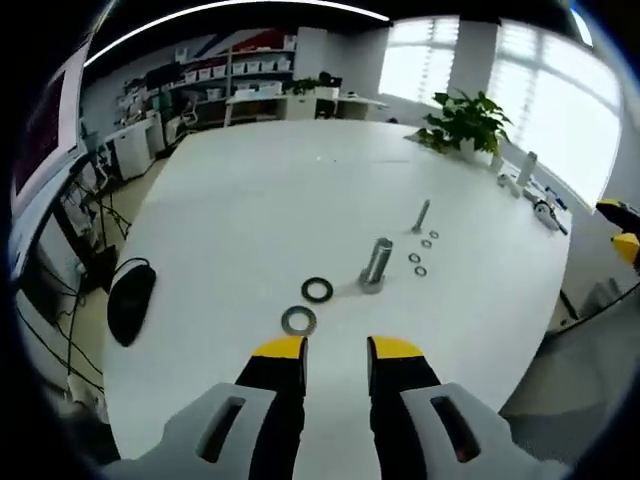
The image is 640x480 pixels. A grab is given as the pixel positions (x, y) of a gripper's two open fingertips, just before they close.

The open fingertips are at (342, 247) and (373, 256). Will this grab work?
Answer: No

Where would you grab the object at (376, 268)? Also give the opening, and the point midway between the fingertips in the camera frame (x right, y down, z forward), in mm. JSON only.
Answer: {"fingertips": [[361, 257], [393, 269]], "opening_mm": 37, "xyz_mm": [47, 21, 226]}

